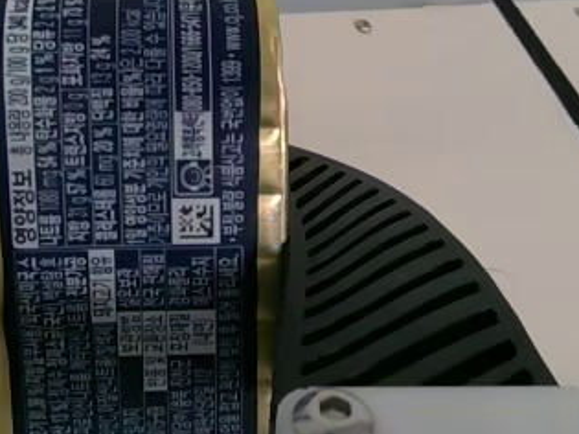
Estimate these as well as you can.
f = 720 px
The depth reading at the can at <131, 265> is 3.9 inches.
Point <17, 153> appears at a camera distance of 3.6 inches.
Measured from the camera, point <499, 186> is 22.4 inches away.
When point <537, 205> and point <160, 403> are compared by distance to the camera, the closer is point <160, 403>.
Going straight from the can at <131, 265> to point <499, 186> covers 19.8 inches.
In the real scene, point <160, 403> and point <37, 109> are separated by 1.8 inches, point to point.
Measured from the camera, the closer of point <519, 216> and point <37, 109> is point <37, 109>.
